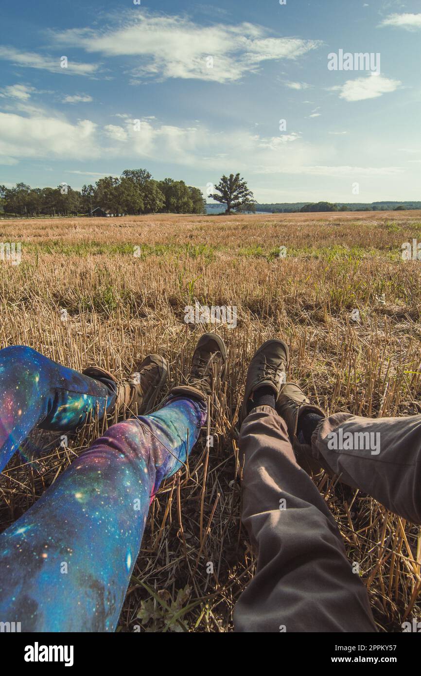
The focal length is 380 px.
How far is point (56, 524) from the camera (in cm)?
60.1
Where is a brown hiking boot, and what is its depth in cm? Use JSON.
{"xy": [291, 416], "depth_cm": 100.5}
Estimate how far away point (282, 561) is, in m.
0.638
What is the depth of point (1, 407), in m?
0.724
